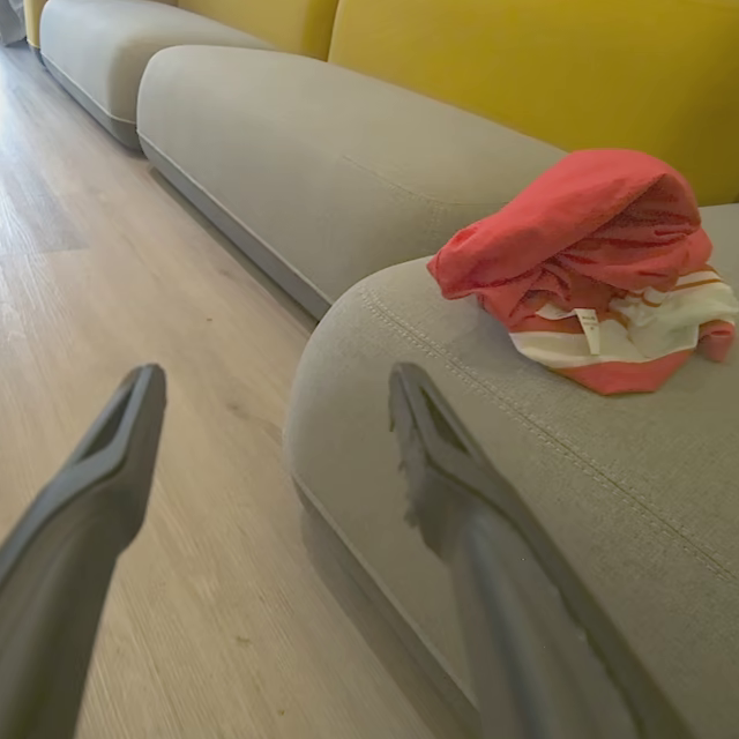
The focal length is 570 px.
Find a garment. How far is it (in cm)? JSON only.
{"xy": [580, 265], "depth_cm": 38.5}
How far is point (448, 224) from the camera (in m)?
0.783
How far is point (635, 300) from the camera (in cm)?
38.8
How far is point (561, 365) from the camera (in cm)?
40.0
